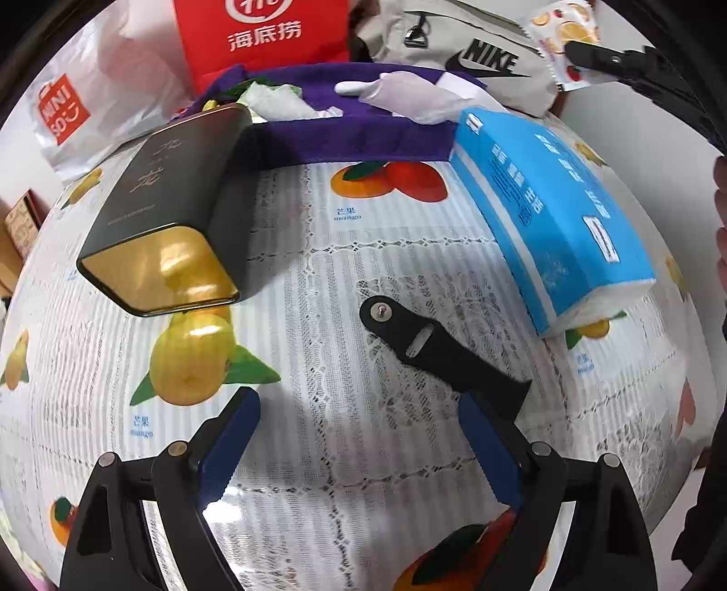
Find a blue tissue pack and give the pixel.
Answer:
(545, 204)

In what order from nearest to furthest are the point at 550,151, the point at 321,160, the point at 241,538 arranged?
the point at 241,538 → the point at 550,151 → the point at 321,160

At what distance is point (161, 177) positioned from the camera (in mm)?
93

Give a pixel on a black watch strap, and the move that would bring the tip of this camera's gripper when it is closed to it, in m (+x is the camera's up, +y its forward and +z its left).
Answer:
(427, 341), offset (0.022, -0.001, -0.033)

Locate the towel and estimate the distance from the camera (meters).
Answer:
(345, 136), 0.170 meters

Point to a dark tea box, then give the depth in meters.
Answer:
(167,204), 0.085 meters

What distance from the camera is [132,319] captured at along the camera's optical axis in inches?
5.11

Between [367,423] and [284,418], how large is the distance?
0.036 meters

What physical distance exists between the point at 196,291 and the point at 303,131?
13.1 centimetres

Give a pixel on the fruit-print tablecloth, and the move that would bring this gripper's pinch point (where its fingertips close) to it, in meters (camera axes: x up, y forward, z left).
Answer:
[317,282], offset (0.052, 0.013, 0.021)

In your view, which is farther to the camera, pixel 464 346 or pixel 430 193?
pixel 430 193

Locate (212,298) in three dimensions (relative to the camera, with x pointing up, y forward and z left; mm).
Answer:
(9, 130, 75)

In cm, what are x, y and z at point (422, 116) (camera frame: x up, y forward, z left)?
(13.9, 15.5, -4.5)

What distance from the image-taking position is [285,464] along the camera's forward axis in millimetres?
103

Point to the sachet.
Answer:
(559, 32)

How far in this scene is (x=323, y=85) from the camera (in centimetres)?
26.2

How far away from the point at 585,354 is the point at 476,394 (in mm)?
96

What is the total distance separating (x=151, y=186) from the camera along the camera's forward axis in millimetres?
90

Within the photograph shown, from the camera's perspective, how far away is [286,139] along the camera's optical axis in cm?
16.6

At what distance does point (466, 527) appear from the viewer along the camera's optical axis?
91 mm

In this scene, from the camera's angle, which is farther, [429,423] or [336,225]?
[336,225]

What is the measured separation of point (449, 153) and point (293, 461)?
0.762 ft

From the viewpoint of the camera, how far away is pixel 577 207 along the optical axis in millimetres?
101
